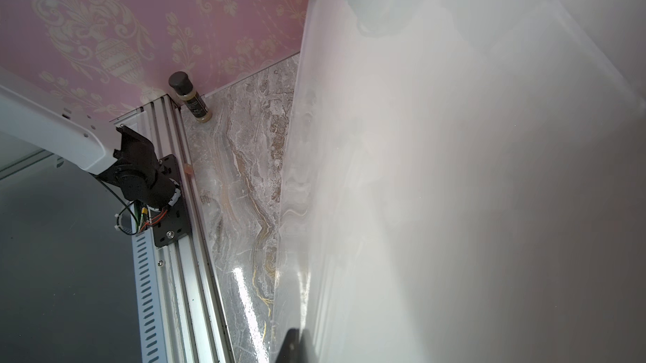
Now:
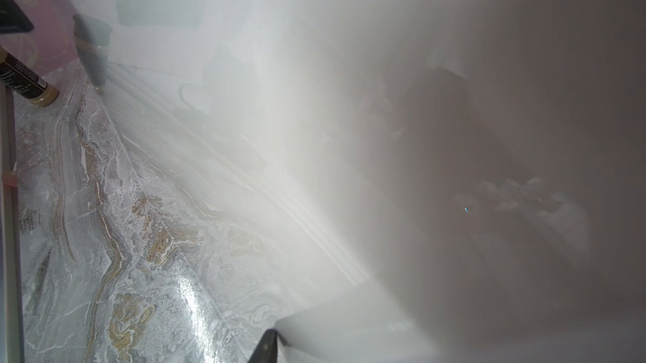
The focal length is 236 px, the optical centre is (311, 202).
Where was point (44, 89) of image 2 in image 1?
[206, 112]
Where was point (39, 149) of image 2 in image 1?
[204, 152]
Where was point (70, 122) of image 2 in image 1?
[222, 135]
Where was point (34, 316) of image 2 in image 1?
[218, 253]
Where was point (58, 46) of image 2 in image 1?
[204, 78]
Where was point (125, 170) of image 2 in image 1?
[264, 172]
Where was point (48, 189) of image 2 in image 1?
[215, 179]
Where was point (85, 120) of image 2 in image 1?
[233, 135]
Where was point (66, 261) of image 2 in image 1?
[233, 224]
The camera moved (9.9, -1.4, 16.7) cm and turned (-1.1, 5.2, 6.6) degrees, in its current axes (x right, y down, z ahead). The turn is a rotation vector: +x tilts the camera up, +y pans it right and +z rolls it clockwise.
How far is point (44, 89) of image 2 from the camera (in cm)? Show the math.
Same point in image 1: (206, 112)
Lens distortion: small, but non-square pixels can throw off triangulation
Depth ≈ 37.4 cm
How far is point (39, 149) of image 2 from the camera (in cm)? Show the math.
Same point in image 1: (204, 152)
Lens distortion: small
Without the rotation = (204, 152) rotated by (1.1, -5.2, -6.6) degrees = (171, 159)
Shift in x = 171 - 39 = 132 px
Pixels from centre = 171 - 311 = -140 px
Depth = (focal length · move right - pixels from centre · move ahead) / shift = (236 · 9.9 - (-140) · 16.7) / 132 = (2336.4 - (-2338)) / 132 = 4674.4 / 132 = 35.4 cm
